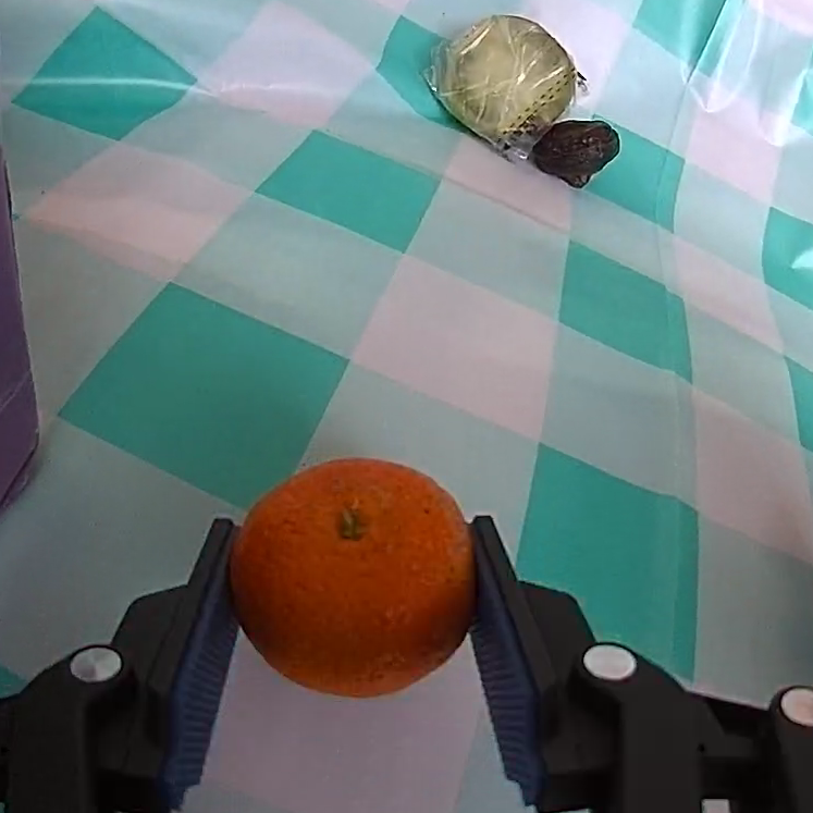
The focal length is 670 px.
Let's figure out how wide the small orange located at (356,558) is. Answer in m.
about 0.038 m
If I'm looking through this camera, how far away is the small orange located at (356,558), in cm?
about 9.6 cm
